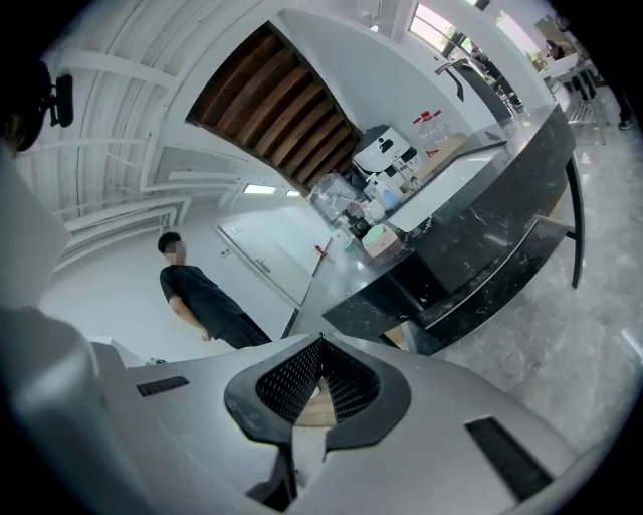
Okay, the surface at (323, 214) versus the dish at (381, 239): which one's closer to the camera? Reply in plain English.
Of the surface at (323, 214) and the dish at (381, 239), the camera is closer to the dish at (381, 239).
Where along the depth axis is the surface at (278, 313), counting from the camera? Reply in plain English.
From the look of it, the surface at (278, 313) is 2.07 m from the camera.
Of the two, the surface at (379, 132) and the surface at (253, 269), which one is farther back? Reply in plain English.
Ranking the surface at (379, 132) and the surface at (253, 269) by depth, the farther comes out as the surface at (253, 269).
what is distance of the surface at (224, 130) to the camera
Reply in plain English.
From where the picture was taken, the surface at (224, 130) is about 1.14 m away.
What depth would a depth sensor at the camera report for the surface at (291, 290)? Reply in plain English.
The camera sees the surface at (291, 290) at a depth of 2.52 m.
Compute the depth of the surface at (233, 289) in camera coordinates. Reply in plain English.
The camera sees the surface at (233, 289) at a depth of 1.77 m.
